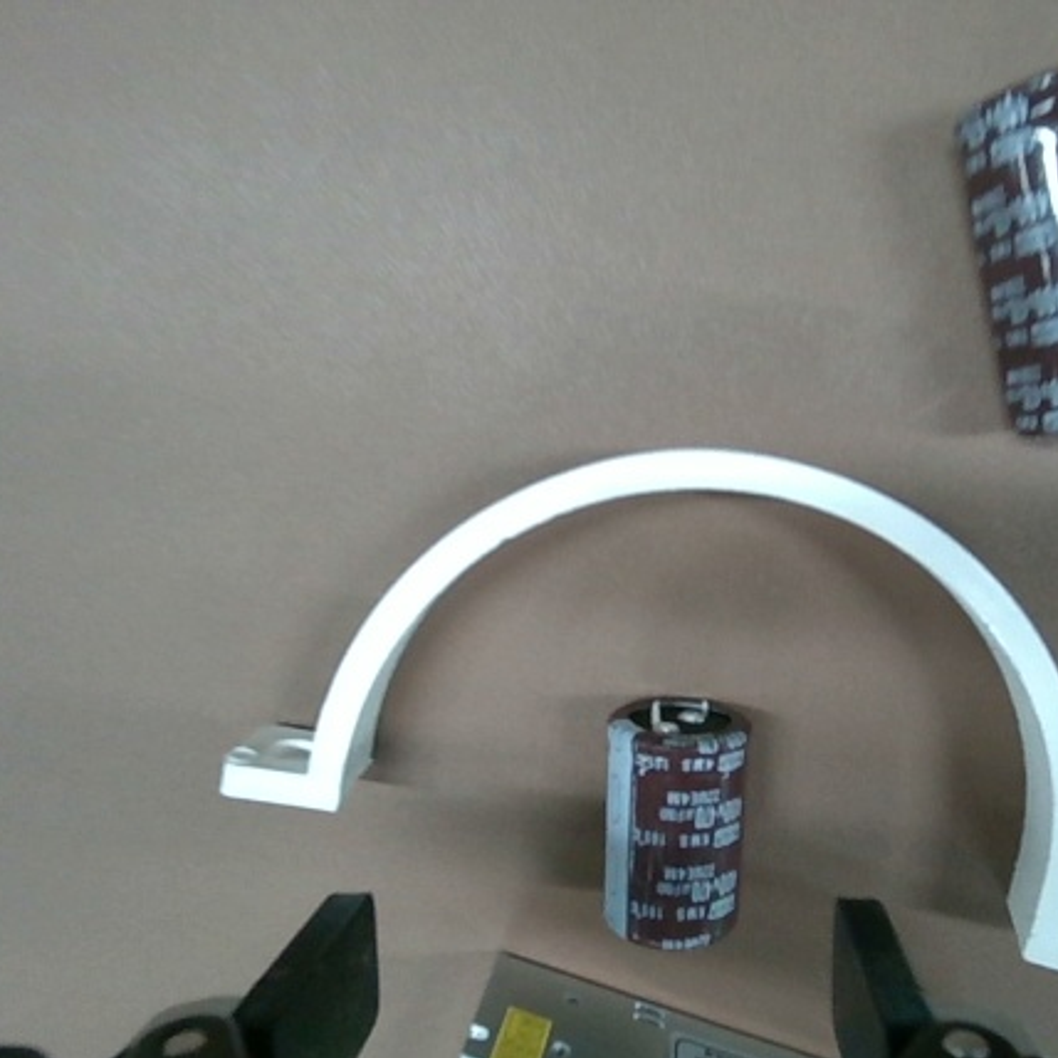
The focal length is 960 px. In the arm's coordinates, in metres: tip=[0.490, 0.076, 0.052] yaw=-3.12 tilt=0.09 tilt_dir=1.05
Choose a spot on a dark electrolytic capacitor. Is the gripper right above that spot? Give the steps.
Dark electrolytic capacitor: at (681, 824)
Where the gripper would land: (620, 878)
Gap right in the picture: about 0.013 m
Gap up in the picture: about 0.013 m
Picture right, in the arm's axes = (cos(yaw), sin(yaw)) = (cos(-3.12), sin(-3.12)) = (-1.000, -0.022)
Picture up, in the arm's axes = (-sin(yaw), cos(yaw)) = (0.022, -1.000)
Move = gap right * picture right + gap up * picture up = 0.013 * (-1.000, -0.022) + 0.013 * (0.022, -1.000) = (-0.013, -0.013) m
Goal = tip + move = (0.490, 0.076) + (-0.013, -0.013) = (0.477, 0.063) m
Distance to move = sqrt((-0.013)^2 + (-0.013)^2) = 0.018 m
Lined up (within 0.02 m)? 0.018 < 0.02, so yes
